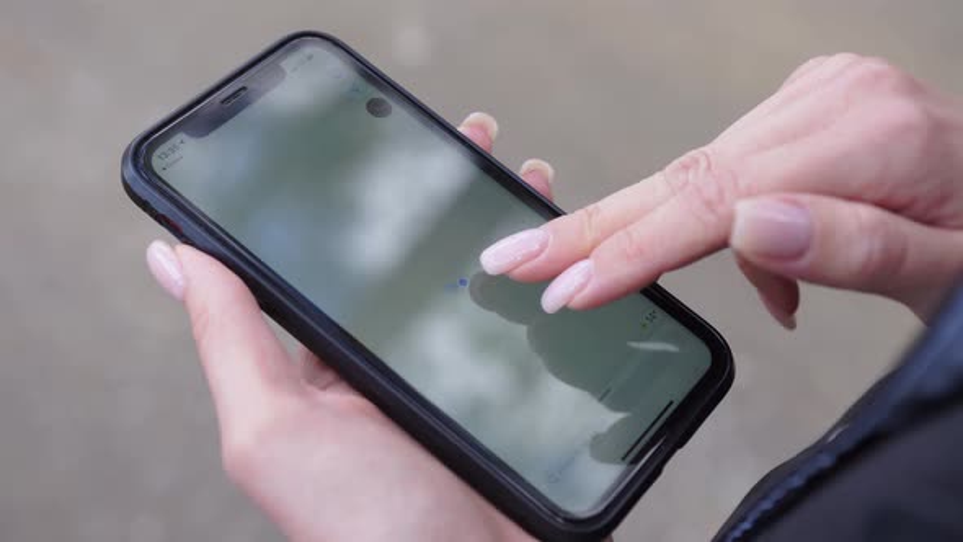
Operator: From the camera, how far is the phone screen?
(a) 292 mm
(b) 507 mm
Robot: a
